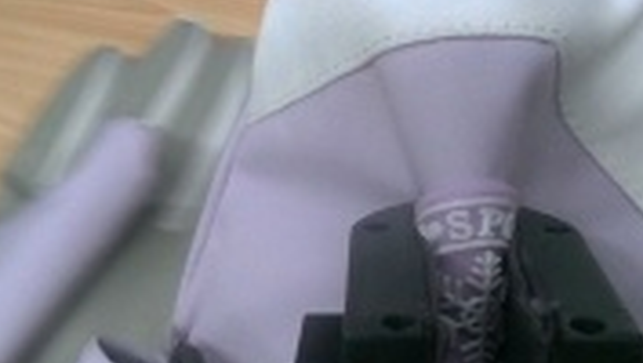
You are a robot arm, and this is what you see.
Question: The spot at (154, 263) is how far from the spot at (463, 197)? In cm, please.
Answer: approximately 19.5 cm

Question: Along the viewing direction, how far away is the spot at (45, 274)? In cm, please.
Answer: approximately 26.4 cm

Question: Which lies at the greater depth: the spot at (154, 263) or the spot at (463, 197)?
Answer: the spot at (154, 263)

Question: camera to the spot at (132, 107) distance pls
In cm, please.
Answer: approximately 31.8 cm

